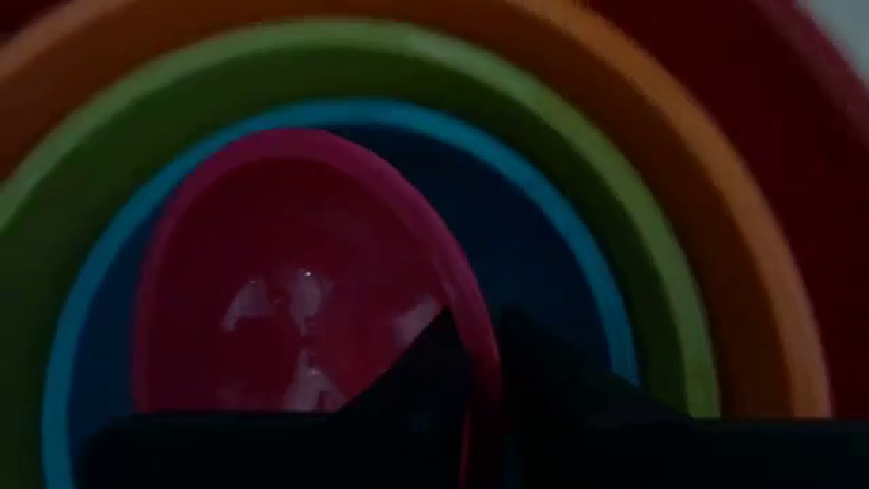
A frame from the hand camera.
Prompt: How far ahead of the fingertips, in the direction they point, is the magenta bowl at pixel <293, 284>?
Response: 0.027 meters.

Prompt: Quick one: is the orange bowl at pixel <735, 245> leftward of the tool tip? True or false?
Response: False.

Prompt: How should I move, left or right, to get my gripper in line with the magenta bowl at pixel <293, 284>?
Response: Left.

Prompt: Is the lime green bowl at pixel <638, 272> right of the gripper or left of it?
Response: Right.

